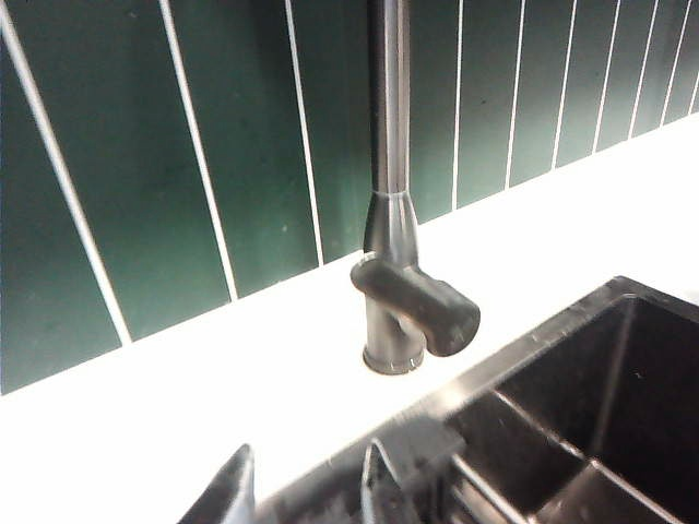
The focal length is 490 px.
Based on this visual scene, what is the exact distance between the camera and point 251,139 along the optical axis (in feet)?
1.09

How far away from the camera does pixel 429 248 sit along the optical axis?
486 millimetres

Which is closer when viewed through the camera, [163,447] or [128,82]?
[128,82]

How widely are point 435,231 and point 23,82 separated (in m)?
0.34

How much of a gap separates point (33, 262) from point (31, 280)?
11mm

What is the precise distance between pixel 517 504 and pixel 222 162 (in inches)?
15.32

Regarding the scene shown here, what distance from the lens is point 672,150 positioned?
0.68 meters

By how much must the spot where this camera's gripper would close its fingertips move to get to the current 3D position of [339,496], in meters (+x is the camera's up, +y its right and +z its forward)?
(-0.096, -0.002, 0.191)

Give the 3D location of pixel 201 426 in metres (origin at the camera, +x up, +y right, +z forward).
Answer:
(-0.114, -0.109, 0.346)

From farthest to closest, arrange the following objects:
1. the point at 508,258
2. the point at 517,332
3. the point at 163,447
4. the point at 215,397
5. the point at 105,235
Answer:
1. the point at 508,258
2. the point at 517,332
3. the point at 215,397
4. the point at 163,447
5. the point at 105,235

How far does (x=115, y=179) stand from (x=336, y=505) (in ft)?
0.75

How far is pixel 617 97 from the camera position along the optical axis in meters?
0.58

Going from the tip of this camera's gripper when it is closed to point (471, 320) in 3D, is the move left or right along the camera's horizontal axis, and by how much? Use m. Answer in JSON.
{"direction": "right", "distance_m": 0.077}

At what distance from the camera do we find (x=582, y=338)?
41.3 centimetres

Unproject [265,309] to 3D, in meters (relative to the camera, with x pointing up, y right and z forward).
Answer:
(-0.036, -0.071, 0.380)

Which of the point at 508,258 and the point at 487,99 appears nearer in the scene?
the point at 487,99

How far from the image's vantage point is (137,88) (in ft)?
0.92

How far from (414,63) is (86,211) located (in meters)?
0.26

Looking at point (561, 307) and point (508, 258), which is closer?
point (561, 307)

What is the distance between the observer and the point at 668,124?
0.68 m

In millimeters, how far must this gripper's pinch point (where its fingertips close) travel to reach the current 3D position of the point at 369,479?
14

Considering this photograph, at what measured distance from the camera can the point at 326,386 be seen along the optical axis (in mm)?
370

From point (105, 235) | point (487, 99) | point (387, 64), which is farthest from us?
point (487, 99)

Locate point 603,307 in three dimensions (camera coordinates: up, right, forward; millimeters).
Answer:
(-38, 209, 425)

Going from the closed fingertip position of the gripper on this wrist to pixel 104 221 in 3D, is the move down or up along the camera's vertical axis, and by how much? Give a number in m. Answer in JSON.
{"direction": "up", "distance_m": 0.063}

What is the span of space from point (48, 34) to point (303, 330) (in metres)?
0.26

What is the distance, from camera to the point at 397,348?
36.5cm
